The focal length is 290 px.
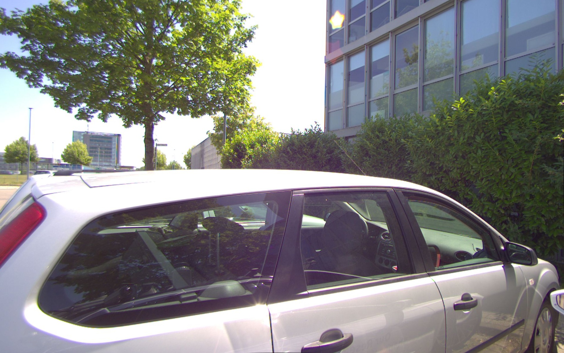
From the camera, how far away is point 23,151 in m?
67.8

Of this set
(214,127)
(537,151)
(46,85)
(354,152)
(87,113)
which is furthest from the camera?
(214,127)

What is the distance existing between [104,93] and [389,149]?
26.0ft

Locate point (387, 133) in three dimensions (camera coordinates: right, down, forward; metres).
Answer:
(2.57, -1.07, 7.21)

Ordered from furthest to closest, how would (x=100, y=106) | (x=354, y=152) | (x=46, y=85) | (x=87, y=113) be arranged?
(x=100, y=106) → (x=87, y=113) → (x=46, y=85) → (x=354, y=152)

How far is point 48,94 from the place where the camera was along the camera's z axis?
30.6 feet

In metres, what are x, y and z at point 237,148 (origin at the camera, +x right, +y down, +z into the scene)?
(-2.11, -1.28, 13.01)

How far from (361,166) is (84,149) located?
85820mm

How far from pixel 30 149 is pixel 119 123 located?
79.3 meters

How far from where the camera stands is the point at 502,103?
14.9ft

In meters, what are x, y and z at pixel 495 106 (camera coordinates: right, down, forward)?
(3.41, -1.12, 4.66)

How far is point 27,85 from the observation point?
8.56 meters

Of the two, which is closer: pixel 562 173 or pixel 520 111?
pixel 562 173

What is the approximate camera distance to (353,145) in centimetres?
814

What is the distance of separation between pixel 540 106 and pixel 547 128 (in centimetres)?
44

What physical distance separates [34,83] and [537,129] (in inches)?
481

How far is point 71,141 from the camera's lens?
73460 millimetres

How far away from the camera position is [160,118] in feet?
31.2

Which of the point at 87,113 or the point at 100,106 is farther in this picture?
the point at 100,106

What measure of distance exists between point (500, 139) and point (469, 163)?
54 centimetres

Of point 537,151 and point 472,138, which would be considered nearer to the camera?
point 537,151

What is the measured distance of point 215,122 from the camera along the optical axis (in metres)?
19.3

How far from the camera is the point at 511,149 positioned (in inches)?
173
